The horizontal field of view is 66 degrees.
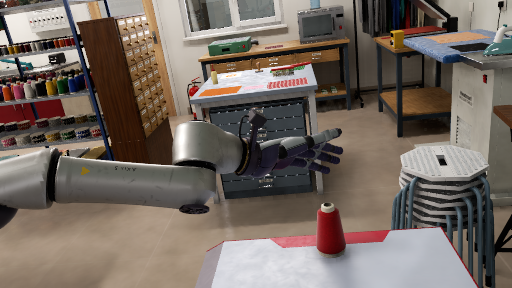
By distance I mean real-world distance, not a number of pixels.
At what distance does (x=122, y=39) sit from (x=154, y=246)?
1375mm

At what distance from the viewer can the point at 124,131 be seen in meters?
2.871

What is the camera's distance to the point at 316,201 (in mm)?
2606

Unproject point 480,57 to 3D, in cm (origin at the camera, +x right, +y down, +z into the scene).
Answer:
(114.3, -44.0, 202.0)

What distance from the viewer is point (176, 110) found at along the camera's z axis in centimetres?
510.1

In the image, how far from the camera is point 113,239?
2.514m

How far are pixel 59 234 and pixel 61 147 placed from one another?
85.06 inches

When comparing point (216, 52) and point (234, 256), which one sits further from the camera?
point (216, 52)

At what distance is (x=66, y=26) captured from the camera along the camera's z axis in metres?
4.762

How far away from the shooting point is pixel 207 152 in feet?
1.920

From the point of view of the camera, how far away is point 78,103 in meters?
4.883

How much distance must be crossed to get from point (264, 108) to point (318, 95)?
1944 mm

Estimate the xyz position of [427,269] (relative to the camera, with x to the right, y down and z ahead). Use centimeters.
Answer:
(34.0, 24.9, 78.7)

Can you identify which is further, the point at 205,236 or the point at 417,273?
the point at 205,236

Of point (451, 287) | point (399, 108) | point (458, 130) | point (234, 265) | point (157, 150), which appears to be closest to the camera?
point (451, 287)

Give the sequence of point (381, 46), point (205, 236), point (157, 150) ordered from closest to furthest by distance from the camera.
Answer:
point (205, 236), point (157, 150), point (381, 46)

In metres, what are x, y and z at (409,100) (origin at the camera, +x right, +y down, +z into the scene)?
(1.437, -0.407, 3.714)

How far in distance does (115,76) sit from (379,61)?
254.4cm

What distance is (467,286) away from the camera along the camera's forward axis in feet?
2.398

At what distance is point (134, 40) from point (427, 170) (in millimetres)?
2237

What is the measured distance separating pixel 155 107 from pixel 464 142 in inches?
87.68

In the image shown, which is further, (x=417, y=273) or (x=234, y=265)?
(x=234, y=265)

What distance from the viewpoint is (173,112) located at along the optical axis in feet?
16.823
